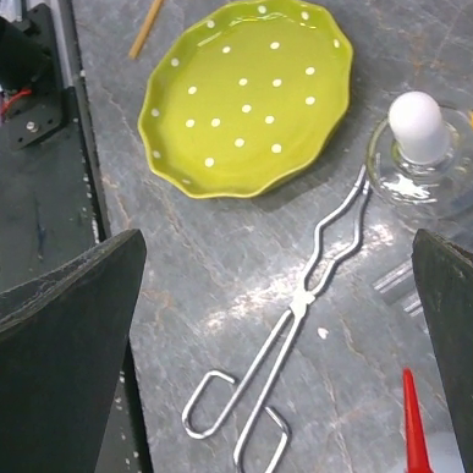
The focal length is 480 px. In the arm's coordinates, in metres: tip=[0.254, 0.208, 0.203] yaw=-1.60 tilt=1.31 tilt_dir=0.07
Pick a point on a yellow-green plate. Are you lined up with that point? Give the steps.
Yellow-green plate: at (246, 99)
Spot straight below the gripper: (382, 326)
Gap right in the picture ≈ -0.097 m
Gap up in the picture ≈ 0.191 m
Picture right, in the arm's axes = (cos(yaw), sin(yaw)) = (cos(-1.60), sin(-1.60)) = (-0.029, -1.000)
Picture up, in the arm's axes = (-sin(yaw), cos(yaw)) = (1.000, -0.029)
Move = gap right × picture right + gap up × picture up = -0.097 × (-0.029, -1.000) + 0.191 × (1.000, -0.029) = (0.194, 0.091) m
New position = tip + move = (0.254, 0.208) + (0.194, 0.091) = (0.448, 0.299) m
Length of the move = √(0.194² + 0.091²) = 0.214 m
Lined up (within 0.02 m)? 0.214 ≥ 0.02, so no
